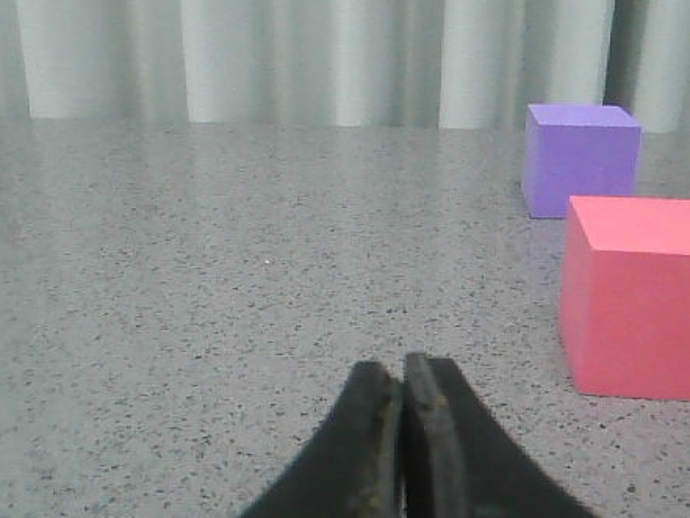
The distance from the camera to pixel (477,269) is 393 mm.
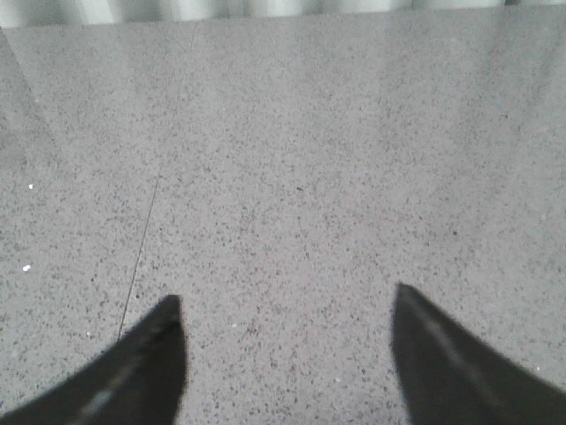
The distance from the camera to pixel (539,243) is 321 mm.
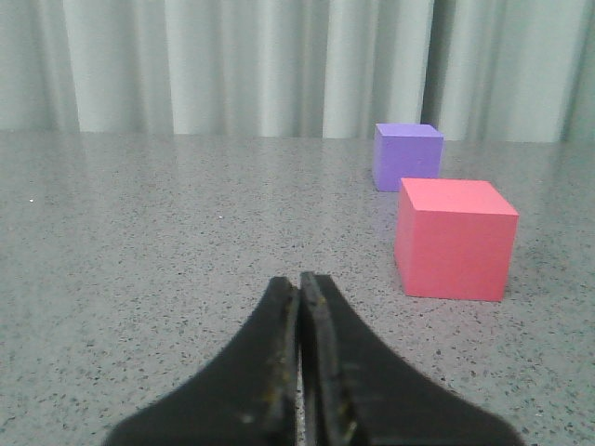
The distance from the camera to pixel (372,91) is 682 mm.
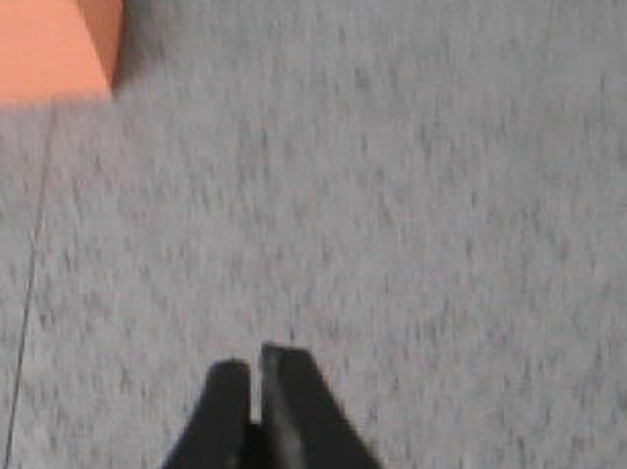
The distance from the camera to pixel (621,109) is 367 mm.
